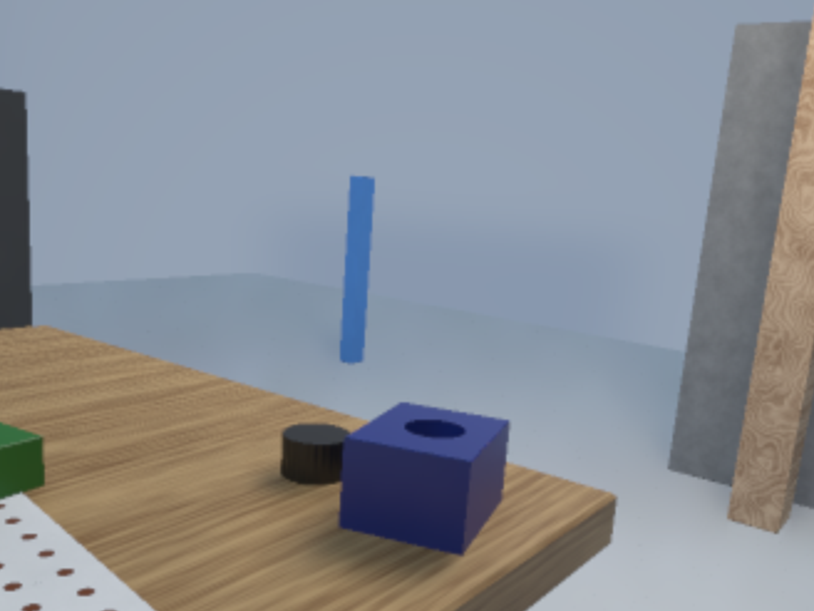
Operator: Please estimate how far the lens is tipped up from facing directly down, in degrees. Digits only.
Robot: 81
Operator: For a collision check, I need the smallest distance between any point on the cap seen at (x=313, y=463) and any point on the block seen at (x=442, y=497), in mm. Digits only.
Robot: 20
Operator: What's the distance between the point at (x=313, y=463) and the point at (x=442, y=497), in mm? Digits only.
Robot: 83
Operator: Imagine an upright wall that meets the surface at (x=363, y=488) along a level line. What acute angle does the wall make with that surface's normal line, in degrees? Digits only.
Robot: 90
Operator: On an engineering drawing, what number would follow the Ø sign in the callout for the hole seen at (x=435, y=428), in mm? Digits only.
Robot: 27
